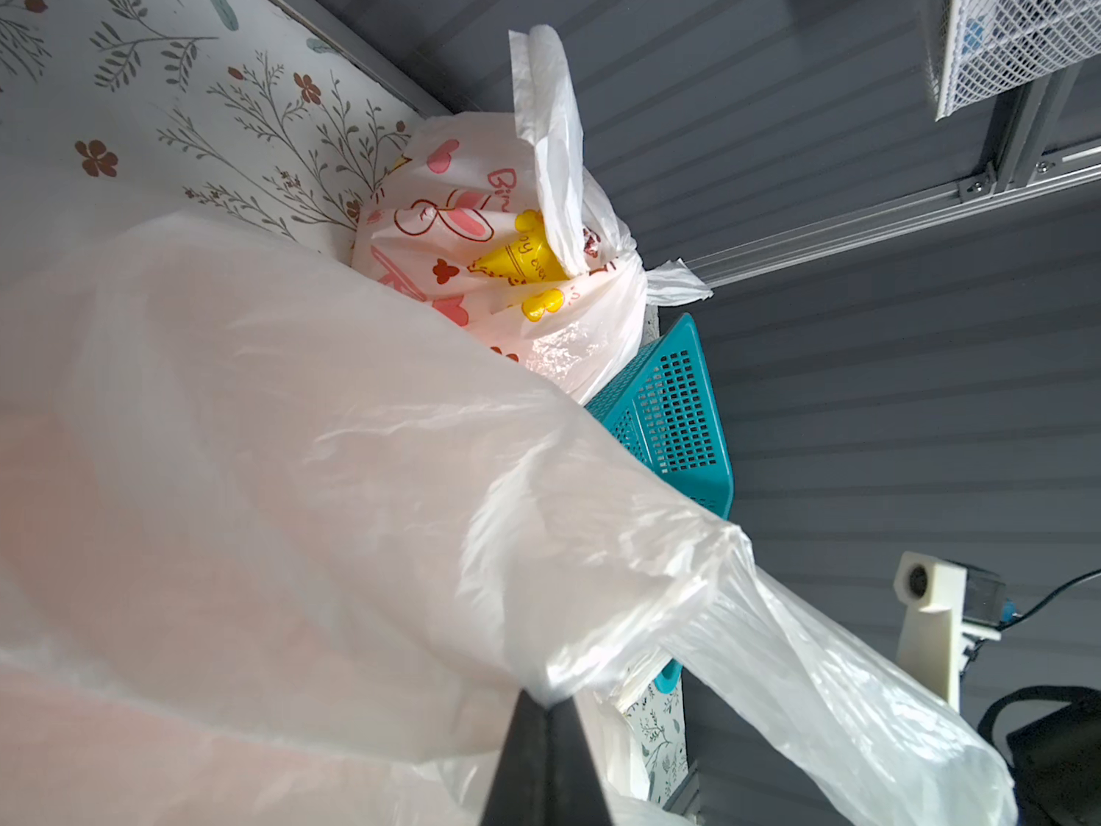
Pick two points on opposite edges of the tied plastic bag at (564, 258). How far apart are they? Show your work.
Physical span ≈ 22.3 cm
Endpoints: (425, 121), (641, 334)
Apparent span = √((641 - 425)² + (334 - 121)²) = 303 px
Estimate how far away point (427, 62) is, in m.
0.426
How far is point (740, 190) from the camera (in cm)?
62.1
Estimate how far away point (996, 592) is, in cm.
30.1
